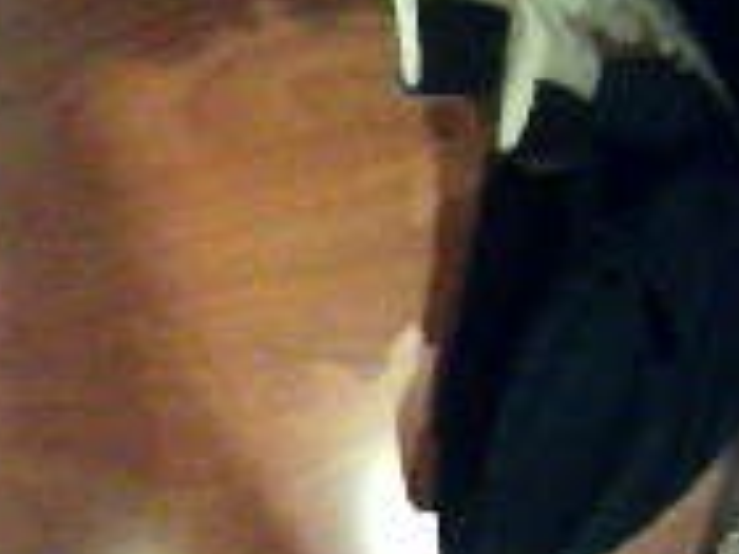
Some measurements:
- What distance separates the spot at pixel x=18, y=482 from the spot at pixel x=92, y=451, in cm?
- In the real scene, the spot at pixel x=18, y=482 and the spot at pixel x=92, y=451 are separated by 5.8cm, point to point.
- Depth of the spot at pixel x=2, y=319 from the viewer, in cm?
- The distance from the camera to the spot at pixel x=2, y=319 is 12.7cm.
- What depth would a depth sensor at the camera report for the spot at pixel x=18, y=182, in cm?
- In this image, the depth of the spot at pixel x=18, y=182 is roughly 12.8cm.
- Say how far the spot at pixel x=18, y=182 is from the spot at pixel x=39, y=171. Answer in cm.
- The segment joining the spot at pixel x=18, y=182 and the spot at pixel x=39, y=171 has a length of 1.2cm.
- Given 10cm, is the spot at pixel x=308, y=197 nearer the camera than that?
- No.
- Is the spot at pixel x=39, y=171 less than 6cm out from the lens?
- No.
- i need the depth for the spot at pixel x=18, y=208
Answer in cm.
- From the look of it, the spot at pixel x=18, y=208 is 12.9cm from the camera.
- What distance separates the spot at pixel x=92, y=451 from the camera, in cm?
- The distance between the lens and the spot at pixel x=92, y=451 is 14.2cm.
